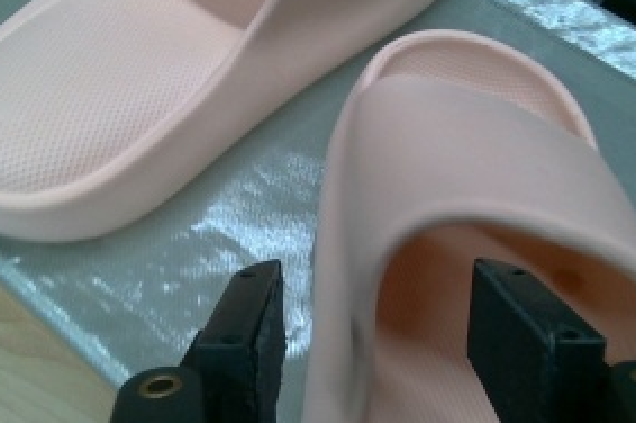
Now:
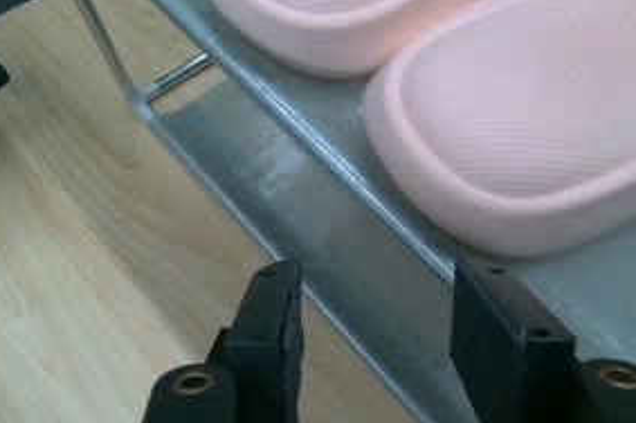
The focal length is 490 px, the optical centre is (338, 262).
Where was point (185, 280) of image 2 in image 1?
[37, 394]
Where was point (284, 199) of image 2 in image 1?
hidden
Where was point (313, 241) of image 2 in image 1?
hidden
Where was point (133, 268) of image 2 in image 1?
out of view
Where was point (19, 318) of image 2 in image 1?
out of view
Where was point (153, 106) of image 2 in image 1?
out of view
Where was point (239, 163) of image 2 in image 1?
hidden
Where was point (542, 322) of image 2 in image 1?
on the gripper
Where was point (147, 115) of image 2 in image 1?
out of view
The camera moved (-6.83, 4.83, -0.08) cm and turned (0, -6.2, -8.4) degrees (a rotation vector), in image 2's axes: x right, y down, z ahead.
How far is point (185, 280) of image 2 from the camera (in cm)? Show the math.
Match in image 1: (37, 394)
Lens distortion: small
With the camera's turn undone = (37, 394) rotated by (0, 6.2, 8.4) degrees = (91, 347)
Disparity in x = 91 − 185 = -94 px
Pixels from centre = 91 − 338 = -247 px
Depth = (focal length × move right − pixels from centre × move ahead) ÷ disparity = (490 × (-6.83) − (-247) × (-0.08)) ÷ (-94) = (-3346.7 − 19.76) ÷ (-94) = -3366.46 ÷ (-94) = 35.8 cm
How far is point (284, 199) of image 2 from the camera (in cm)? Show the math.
Match in image 1: hidden, so can't triangulate
Depth ≈ 37.7 cm
